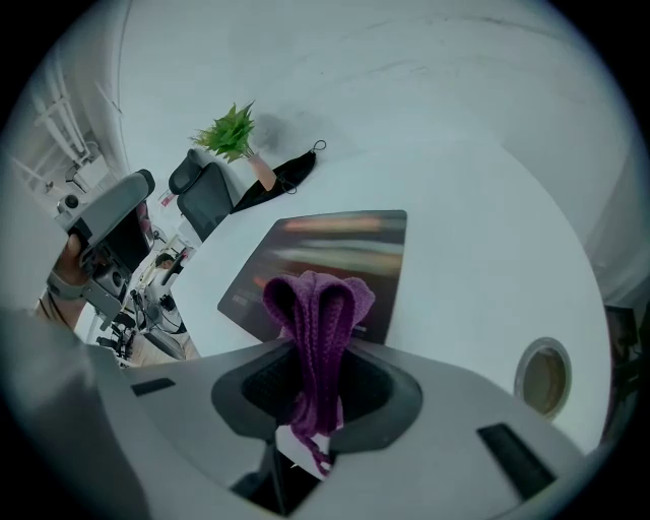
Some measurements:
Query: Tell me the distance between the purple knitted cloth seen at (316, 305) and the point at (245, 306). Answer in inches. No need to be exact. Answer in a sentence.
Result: The actual distance between the purple knitted cloth seen at (316, 305) and the point at (245, 306) is close to 6in.
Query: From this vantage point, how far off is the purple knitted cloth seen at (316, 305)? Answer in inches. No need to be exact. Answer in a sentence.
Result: Measured from the camera, the purple knitted cloth seen at (316, 305) is 4in away.
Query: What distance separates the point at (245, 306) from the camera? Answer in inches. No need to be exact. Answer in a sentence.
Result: From where the picture was taken, the point at (245, 306) is about 8in away.
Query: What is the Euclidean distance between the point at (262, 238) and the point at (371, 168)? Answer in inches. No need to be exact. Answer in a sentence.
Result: The distance of the point at (262, 238) from the point at (371, 168) is about 11in.
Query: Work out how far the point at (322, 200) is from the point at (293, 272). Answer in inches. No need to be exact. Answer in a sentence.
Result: Taking depth into account, the point at (322, 200) and the point at (293, 272) are 7in apart.
